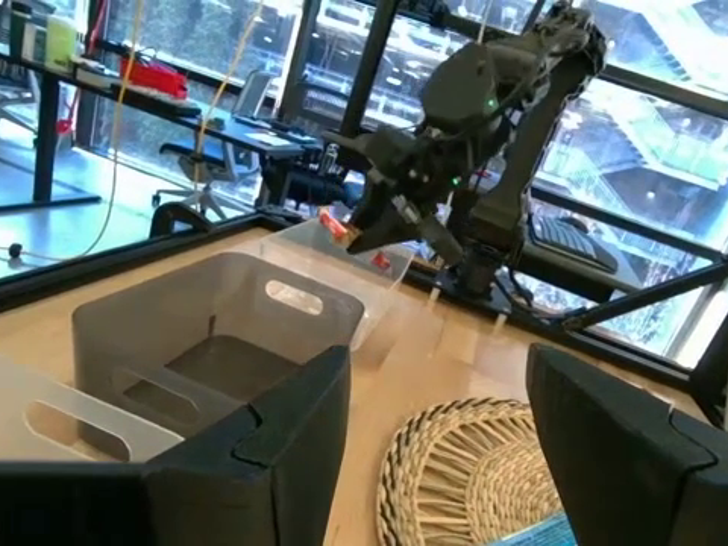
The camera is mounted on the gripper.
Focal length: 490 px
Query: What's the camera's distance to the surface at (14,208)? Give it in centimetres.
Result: Roughly 258.1 cm.
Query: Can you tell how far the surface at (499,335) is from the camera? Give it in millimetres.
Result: Somewhere near 690 mm.
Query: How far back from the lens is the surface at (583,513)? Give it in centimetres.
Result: I'd estimate 7.9 cm.
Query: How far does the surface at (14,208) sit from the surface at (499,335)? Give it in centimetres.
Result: I get 278.2 cm.
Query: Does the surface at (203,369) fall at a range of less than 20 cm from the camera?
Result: no
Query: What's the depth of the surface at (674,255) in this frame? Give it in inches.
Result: Around 114.3 in.
